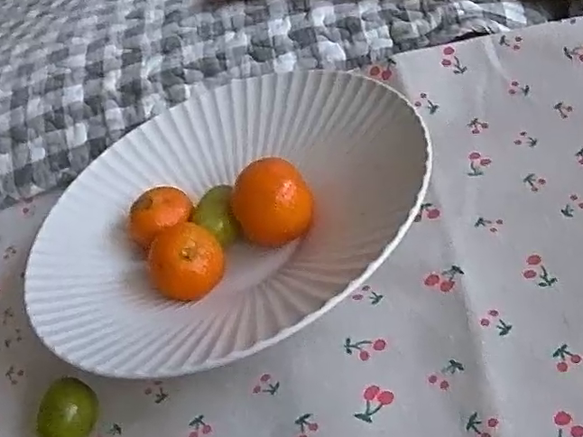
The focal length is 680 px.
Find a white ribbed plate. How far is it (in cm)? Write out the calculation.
Location: (349, 132)
Endpoints: (35, 328), (418, 118)
Apparent size = sqrt((418 - 35)^2 + (328 - 118)^2) = 437 px
Real size ≈ 21.0 cm
Depth = focal length * real size / apparent size = 680 * 21.0 / 437 = 32.7 cm
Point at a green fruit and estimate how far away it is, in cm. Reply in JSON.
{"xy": [69, 404], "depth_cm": 29.9}
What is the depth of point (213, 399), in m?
0.295
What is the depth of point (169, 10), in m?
0.477
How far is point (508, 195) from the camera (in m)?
0.310
